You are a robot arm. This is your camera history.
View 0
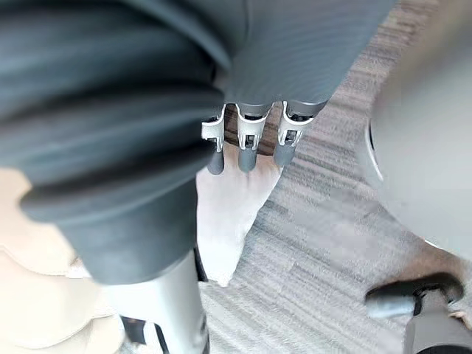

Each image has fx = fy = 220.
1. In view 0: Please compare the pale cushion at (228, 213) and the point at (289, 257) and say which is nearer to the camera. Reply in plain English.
The pale cushion at (228, 213) is closer to the camera.
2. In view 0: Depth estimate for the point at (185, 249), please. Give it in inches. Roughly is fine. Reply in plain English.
Depth: 3 inches.
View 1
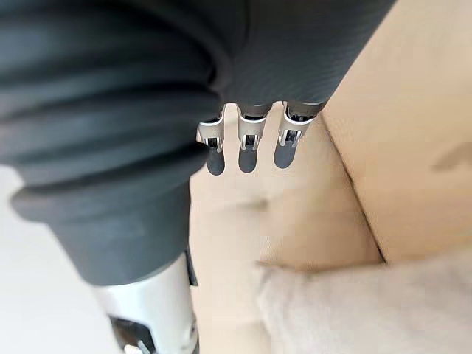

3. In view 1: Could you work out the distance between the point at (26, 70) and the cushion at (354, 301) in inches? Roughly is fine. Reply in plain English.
roughly 14 inches
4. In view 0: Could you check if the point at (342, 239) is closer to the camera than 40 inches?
Yep.
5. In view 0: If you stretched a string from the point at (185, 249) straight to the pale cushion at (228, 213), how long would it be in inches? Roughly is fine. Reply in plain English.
Just about 16 inches.
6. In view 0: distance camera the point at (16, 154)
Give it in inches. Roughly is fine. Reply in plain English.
Roughly 2 inches.
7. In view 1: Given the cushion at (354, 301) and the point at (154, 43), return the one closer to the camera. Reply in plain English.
The point at (154, 43).
